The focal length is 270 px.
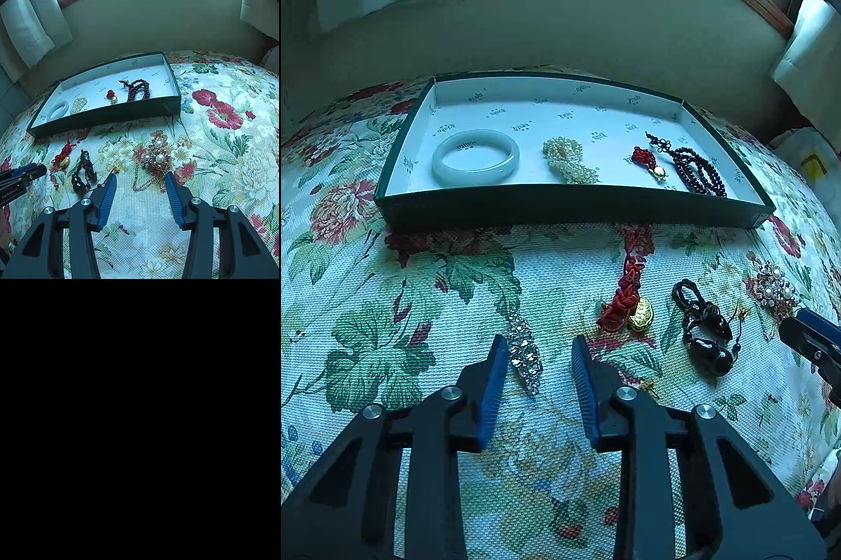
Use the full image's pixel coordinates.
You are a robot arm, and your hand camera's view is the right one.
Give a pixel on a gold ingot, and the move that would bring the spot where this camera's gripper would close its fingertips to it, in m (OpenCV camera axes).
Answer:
[642,315], offset (0.056, -0.014, 0.014)

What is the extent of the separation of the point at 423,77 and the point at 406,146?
0.329 meters

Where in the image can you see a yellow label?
(816, 168)

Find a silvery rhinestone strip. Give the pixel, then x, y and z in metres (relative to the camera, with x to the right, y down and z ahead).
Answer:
(525,353), at (-0.017, 0.036, 0.127)

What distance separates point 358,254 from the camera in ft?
0.442

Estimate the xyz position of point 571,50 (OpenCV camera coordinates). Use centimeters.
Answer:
(3.3, -45.2, 38.0)

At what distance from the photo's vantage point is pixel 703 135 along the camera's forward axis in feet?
0.880

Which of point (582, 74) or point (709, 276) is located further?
point (582, 74)

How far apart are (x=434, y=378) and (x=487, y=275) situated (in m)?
0.064

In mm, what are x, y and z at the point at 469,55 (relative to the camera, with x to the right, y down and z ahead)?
(-156, -409, 333)

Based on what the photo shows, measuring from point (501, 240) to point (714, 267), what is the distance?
0.517 ft

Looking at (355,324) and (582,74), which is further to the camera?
(582,74)

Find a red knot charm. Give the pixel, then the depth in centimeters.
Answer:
[646,159], 21.7 centimeters

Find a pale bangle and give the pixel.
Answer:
(476,156)

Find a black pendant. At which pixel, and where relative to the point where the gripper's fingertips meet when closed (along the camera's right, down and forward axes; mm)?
(711, 353), offset (99, 8, 3)

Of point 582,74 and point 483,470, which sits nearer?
point 483,470

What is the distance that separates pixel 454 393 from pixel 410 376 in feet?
0.182

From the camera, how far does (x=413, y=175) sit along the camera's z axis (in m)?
0.171

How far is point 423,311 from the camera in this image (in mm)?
128

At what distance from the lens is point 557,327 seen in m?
0.138

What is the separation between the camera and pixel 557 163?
18.8cm

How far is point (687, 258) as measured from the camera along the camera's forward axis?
180mm

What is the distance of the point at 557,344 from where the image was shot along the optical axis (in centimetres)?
13.4
